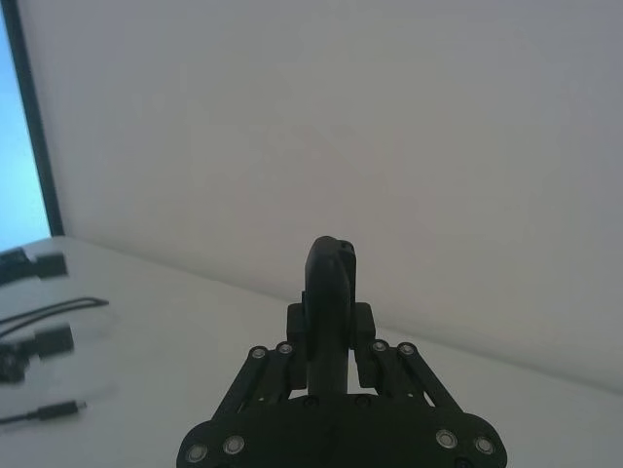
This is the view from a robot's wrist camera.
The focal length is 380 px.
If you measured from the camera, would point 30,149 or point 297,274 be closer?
point 297,274
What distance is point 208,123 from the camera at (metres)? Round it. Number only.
0.54
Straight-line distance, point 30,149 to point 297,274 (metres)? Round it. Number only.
0.57
